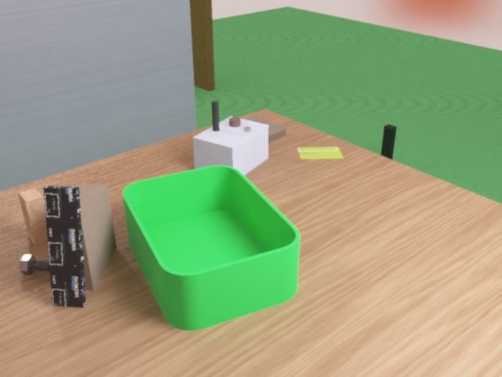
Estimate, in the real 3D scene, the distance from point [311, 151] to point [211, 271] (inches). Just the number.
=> 21.3
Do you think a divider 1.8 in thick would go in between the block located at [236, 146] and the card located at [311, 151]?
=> yes
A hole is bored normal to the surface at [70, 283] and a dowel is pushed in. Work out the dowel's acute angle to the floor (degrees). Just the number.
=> 15
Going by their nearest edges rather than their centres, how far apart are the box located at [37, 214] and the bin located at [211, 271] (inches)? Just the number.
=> 4.7
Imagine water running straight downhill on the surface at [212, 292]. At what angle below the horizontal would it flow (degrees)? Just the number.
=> 90
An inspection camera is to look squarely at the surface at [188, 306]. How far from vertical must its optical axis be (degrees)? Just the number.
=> 90
